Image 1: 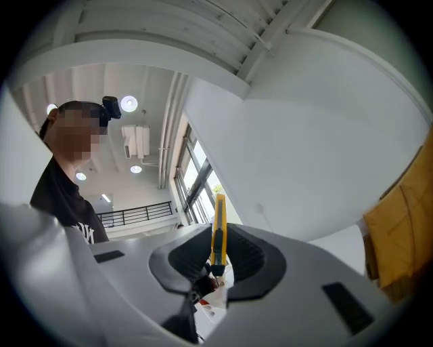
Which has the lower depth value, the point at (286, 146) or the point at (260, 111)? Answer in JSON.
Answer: {"result": "point at (286, 146)"}
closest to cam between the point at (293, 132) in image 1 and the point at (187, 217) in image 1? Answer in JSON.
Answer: {"result": "point at (293, 132) in image 1"}
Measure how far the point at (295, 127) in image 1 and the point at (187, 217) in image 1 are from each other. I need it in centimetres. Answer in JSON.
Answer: {"result_cm": 526.9}
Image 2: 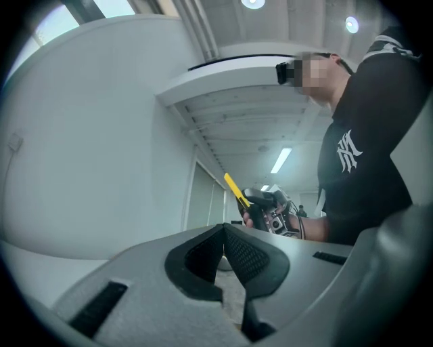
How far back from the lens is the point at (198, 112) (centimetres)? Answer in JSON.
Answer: {"result_cm": 164.0}
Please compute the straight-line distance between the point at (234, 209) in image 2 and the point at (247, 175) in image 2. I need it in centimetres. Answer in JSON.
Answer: {"result_cm": 156.5}
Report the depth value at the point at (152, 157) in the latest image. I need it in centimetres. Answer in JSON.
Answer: {"result_cm": 107.9}
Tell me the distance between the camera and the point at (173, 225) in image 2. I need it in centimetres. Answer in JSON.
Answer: {"result_cm": 135.6}
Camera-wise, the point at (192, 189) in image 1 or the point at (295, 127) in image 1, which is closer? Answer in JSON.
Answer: {"result": "point at (295, 127) in image 1"}
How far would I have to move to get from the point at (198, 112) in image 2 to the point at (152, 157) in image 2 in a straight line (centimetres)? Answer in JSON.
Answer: {"result_cm": 112.1}
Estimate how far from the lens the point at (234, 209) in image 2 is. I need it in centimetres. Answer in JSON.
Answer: {"result_cm": 424.8}
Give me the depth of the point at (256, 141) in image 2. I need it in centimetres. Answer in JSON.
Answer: {"result_cm": 218.3}
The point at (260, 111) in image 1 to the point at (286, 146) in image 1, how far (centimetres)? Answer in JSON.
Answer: {"result_cm": 52.5}
